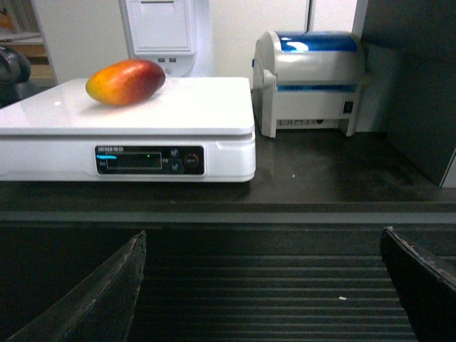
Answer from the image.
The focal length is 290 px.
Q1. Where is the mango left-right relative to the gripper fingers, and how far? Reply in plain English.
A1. My estimate is 15.5 centimeters left.

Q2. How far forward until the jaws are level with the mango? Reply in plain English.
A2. About 31.3 centimeters along the axis.

